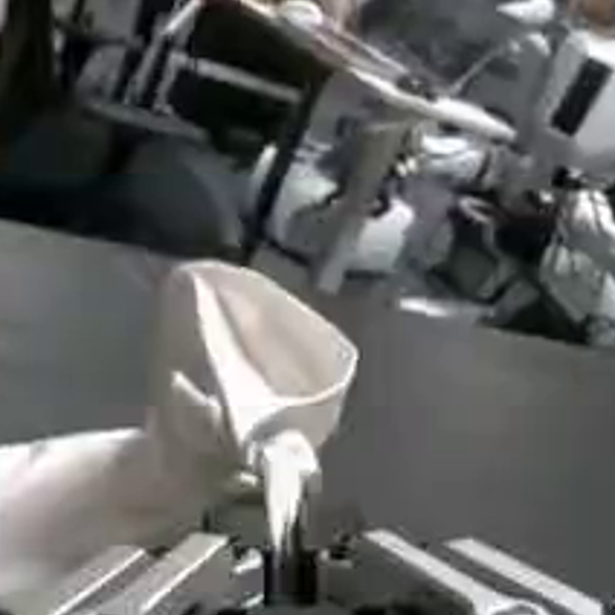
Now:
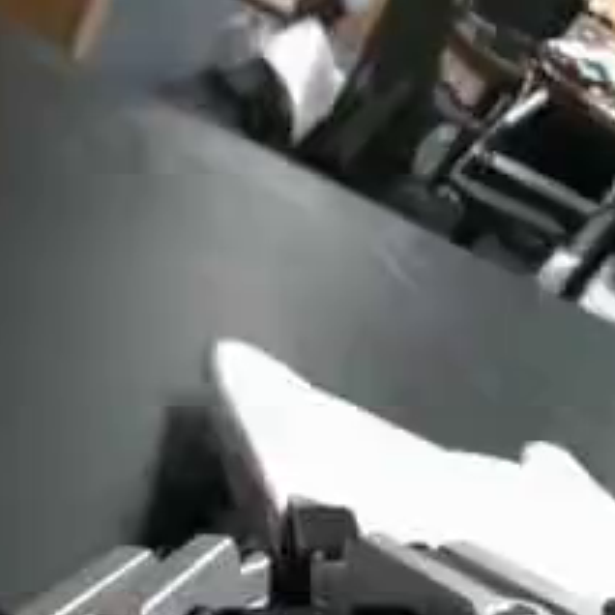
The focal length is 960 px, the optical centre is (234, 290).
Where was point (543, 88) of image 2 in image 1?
out of view
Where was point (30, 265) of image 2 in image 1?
out of view
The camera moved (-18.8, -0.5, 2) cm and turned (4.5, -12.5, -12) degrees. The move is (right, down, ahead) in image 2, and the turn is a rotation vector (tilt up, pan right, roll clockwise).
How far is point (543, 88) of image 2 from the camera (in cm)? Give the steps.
Match in image 1: out of view, so can't triangulate
Depth by eye ≈ 220.6 cm
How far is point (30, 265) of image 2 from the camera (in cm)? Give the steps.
Match in image 1: out of view, so can't triangulate
Depth by eye ≈ 33.6 cm
